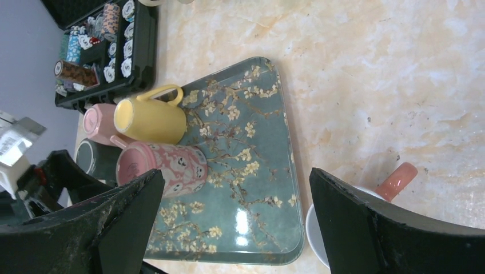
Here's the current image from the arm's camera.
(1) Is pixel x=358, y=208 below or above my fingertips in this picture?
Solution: Pixel x=358, y=208 appears below the fingertips in the picture.
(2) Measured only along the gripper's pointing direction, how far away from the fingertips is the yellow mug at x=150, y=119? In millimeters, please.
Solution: Ignoring sideways offset, the yellow mug at x=150, y=119 is ahead of the fingertips along the gripper's pointing direction by 203 millimeters.
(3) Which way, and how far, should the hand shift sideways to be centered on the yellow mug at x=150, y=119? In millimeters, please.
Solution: The left/right displacement of the yellow mug at x=150, y=119 relative to the tool tip is 145 millimeters to the left.
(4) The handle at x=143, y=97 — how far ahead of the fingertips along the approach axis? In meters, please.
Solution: Counting only the direction the gripper points, the handle at x=143, y=97 is ahead of the jaw tips by 0.231 meters.
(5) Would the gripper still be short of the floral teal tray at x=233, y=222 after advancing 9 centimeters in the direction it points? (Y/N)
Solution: N.
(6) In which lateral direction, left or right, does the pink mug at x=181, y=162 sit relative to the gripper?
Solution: Measured against the claw, the pink mug at x=181, y=162 lies left.
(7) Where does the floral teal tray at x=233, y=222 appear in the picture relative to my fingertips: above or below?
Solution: The floral teal tray at x=233, y=222 appears below the fingertips in the picture.
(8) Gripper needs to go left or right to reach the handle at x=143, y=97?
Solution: Horizontally, the handle at x=143, y=97 is offset from the gripper to the left.
